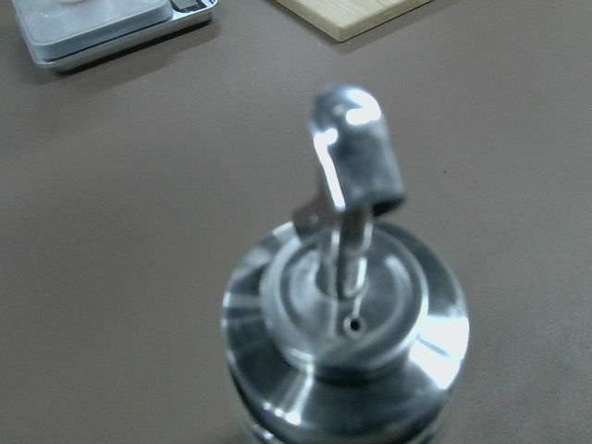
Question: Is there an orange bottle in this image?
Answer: no

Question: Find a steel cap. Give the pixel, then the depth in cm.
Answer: (347, 324), 8.0 centimetres

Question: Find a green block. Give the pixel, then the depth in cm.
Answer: green block not visible

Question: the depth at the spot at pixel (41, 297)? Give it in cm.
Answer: 28.3

